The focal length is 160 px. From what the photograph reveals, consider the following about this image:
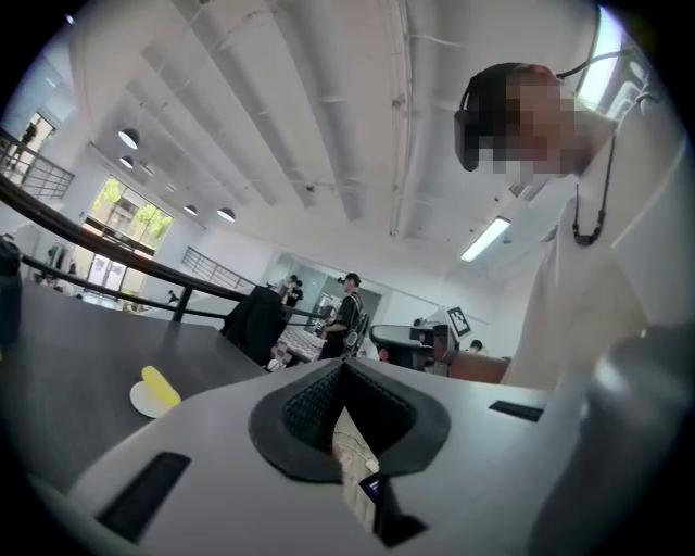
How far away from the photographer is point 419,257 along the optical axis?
378.0cm

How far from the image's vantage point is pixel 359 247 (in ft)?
13.248

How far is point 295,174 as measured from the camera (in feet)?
10.201

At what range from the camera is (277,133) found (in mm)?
2212

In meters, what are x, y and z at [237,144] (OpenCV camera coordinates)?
(-2.222, -2.725, 2.450)

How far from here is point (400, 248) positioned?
388.5 cm

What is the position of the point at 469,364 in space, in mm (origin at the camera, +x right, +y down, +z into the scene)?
(221, 156, 230)

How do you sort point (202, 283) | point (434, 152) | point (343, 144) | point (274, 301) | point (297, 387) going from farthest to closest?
1. point (343, 144)
2. point (434, 152)
3. point (274, 301)
4. point (202, 283)
5. point (297, 387)

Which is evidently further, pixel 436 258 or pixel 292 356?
pixel 436 258

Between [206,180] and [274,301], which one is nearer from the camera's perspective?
[274,301]

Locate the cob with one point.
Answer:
[161, 388]

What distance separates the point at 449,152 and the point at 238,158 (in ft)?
13.397

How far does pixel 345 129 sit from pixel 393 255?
2.817 metres

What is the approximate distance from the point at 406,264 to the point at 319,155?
2.990m

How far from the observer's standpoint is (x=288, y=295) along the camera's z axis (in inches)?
155.06

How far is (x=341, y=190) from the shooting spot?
3127 mm

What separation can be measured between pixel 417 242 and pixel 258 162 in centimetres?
411.3

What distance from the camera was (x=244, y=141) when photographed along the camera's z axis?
236.8 centimetres
